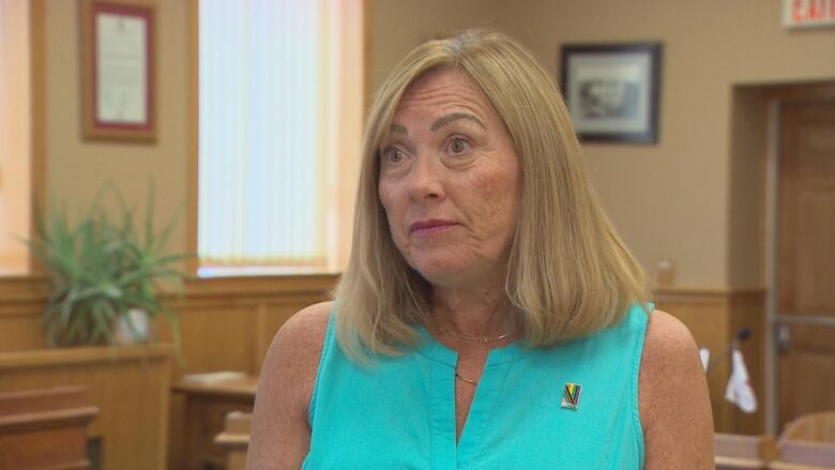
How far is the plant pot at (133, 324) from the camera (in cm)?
559.4
